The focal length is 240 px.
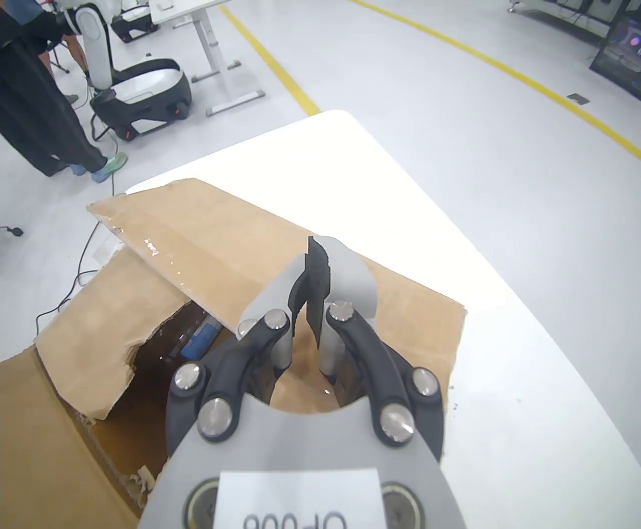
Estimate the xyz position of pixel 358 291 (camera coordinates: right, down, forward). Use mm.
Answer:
(20, 14, 98)

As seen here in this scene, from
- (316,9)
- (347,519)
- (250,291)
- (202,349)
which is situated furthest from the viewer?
(316,9)

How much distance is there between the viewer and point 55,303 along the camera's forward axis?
1.205 metres

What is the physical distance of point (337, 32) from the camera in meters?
2.199

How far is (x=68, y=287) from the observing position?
4.072 ft

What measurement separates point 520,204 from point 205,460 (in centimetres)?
143.8

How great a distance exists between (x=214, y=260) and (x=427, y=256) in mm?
307

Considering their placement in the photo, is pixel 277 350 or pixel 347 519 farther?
pixel 277 350

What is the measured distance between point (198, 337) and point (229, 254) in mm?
168

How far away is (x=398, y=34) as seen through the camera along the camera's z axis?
79.13 inches

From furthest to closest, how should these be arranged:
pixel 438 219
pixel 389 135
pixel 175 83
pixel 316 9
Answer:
1. pixel 316 9
2. pixel 175 83
3. pixel 389 135
4. pixel 438 219

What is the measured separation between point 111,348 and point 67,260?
1685 millimetres

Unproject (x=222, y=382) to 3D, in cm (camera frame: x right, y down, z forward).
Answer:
(-2.4, 3.4, 6.5)

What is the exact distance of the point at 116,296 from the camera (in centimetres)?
20.8

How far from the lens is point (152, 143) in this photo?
175.0cm

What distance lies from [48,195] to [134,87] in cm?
103.0

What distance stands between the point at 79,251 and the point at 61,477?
5.500ft

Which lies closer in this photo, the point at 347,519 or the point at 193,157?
the point at 347,519

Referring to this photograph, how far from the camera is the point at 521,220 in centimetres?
100.0

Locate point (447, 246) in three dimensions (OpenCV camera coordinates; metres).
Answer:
(0.214, -0.017, 0.362)

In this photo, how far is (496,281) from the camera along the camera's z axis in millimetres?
325

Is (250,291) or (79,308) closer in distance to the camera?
(250,291)

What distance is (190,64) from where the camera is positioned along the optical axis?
234.1 centimetres
